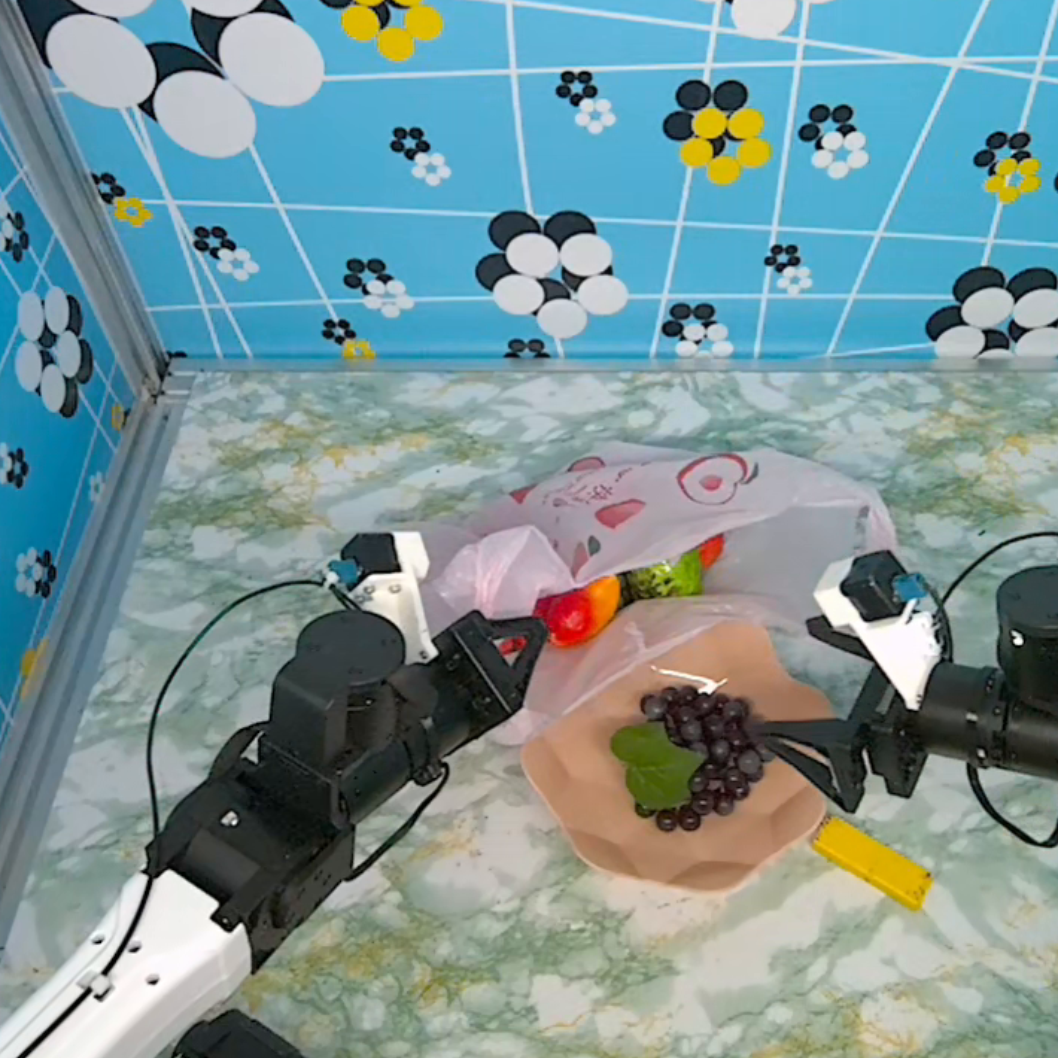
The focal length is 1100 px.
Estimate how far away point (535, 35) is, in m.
0.975
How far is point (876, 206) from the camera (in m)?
1.118
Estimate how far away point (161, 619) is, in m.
1.029
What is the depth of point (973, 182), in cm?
109.5
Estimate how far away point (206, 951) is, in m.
0.510
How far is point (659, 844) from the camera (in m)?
0.868
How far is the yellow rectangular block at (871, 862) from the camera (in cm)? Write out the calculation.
True size ≈ 10.0 cm
Edge pixels: (812, 832), (930, 891)
Size in pixels = sqrt((930 - 812)^2 + (891 - 832)^2) = 132 px
Depth = focal length * true size / size in pixels = 1100 * 10.0 / 132 = 83.3 cm
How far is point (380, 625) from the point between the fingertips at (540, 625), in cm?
18.5
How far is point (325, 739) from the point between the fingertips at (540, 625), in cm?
23.0
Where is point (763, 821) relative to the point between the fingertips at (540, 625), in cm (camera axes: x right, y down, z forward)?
17.1, 17.3, 11.2
